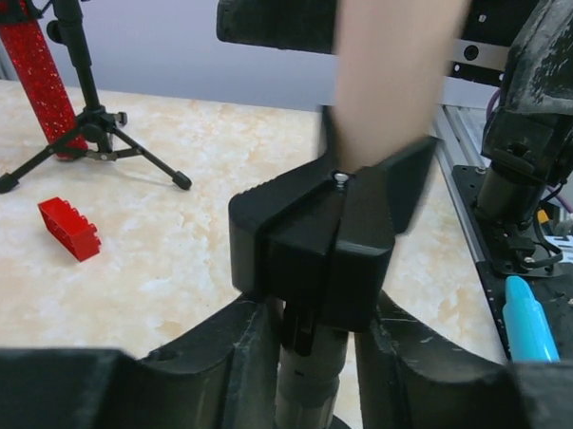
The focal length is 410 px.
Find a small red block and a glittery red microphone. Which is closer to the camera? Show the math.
Small red block: pixel (69, 227), depth: about 36.3 cm
Glittery red microphone: pixel (22, 38), depth: about 40.8 cm
Comparison: 36.3 < 40.8
Answer: small red block
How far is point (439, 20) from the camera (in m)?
0.109
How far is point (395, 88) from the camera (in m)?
0.117
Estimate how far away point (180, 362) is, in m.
0.068
